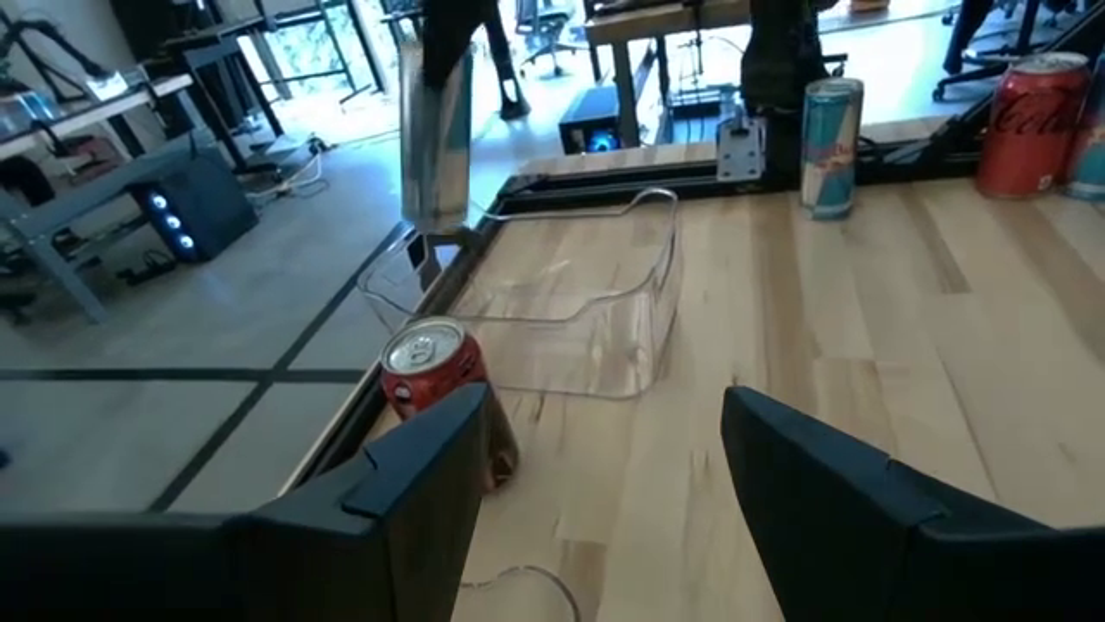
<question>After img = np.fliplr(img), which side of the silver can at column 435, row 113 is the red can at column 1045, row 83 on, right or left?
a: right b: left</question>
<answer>b</answer>
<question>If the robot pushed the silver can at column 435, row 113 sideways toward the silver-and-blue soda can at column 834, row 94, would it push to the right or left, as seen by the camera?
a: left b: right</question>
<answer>b</answer>
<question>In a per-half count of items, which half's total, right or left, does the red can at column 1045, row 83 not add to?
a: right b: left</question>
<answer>b</answer>
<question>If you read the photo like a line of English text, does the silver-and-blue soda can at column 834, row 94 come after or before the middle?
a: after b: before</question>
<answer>a</answer>
